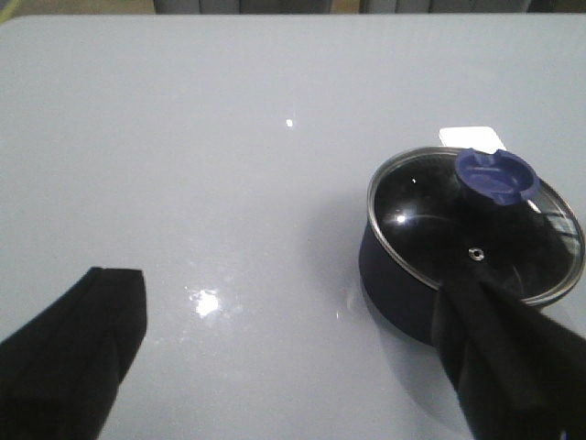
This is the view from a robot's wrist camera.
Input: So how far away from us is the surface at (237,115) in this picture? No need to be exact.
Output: About 59 centimeters
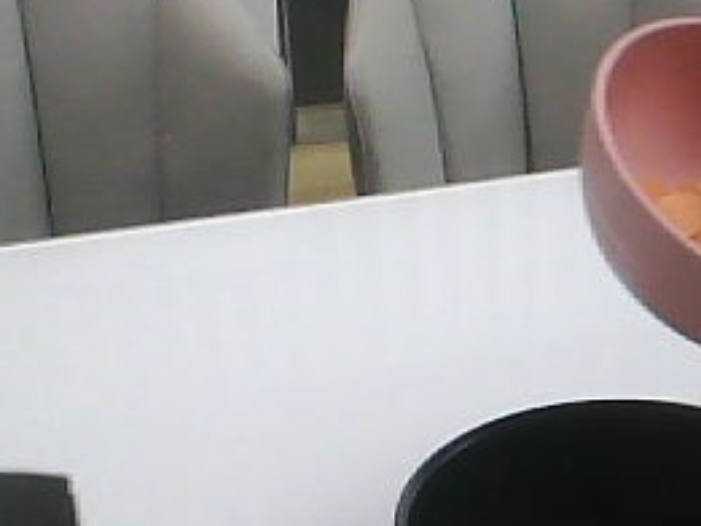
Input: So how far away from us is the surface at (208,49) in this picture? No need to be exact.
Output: About 136 centimeters
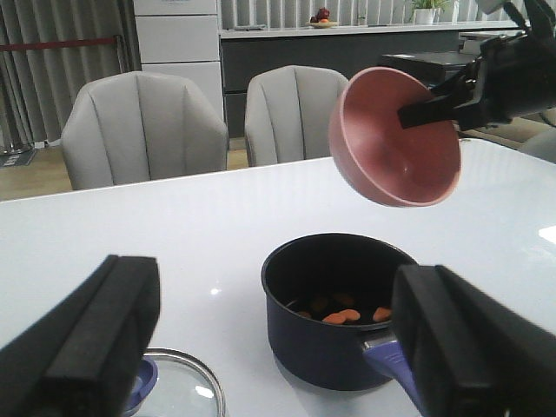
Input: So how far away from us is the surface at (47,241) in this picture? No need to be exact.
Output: About 70 centimeters
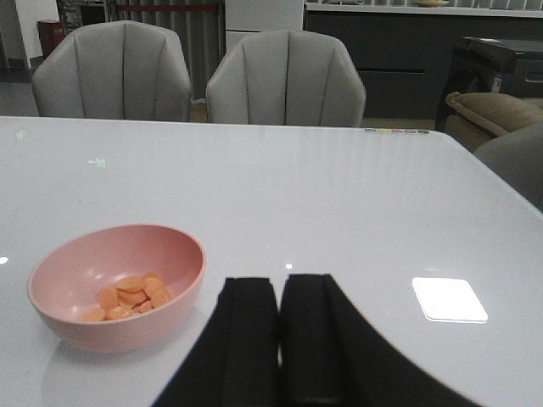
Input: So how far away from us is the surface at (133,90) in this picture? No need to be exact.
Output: About 137 centimeters
